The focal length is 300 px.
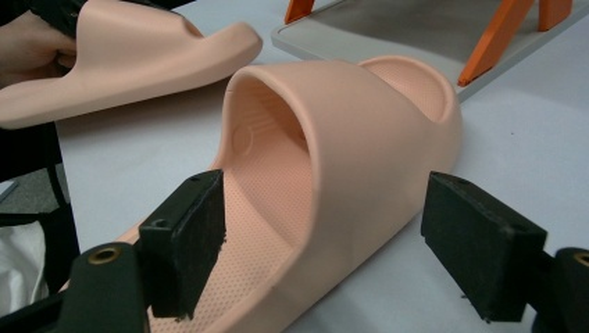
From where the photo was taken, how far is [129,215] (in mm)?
209

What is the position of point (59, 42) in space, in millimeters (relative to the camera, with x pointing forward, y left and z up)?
(299, 234, 124)

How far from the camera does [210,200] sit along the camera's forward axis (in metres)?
0.087

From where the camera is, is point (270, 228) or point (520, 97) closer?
point (270, 228)

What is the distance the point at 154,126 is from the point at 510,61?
31.4 cm

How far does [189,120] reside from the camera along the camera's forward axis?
28.3cm

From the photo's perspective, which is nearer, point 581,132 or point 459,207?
point 459,207

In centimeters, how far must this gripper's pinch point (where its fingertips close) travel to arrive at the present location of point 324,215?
1.6

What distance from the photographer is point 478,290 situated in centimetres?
7.5

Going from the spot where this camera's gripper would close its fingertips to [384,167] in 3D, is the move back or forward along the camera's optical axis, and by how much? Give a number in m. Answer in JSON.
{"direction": "forward", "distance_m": 0.023}

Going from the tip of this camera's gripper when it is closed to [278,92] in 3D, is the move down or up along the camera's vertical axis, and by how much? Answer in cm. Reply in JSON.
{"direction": "up", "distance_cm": 3.9}

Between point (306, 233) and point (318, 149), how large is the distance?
0.034m

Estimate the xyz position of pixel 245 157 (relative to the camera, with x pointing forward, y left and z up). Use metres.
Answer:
(0.183, 0.030, 0.005)

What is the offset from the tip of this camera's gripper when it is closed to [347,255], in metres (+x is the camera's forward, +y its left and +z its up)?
(0.022, -0.015, -0.033)

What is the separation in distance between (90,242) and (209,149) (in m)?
0.103

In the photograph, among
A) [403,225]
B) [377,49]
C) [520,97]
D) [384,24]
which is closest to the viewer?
[403,225]

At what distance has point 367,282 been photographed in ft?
0.483

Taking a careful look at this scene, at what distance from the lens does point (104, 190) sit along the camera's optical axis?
0.234m

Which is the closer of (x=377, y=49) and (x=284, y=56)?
(x=377, y=49)

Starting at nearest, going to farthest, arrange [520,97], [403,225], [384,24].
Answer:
[403,225] → [520,97] → [384,24]

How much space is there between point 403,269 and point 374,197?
4.4 centimetres

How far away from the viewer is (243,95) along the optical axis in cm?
16.6

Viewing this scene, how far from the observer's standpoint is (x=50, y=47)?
0.303 metres

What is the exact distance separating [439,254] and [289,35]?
32.3 cm

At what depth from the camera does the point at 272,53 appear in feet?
1.145

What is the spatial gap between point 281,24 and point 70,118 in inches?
11.15

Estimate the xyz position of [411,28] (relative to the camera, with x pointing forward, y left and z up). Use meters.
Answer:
(0.310, -0.121, 0.143)
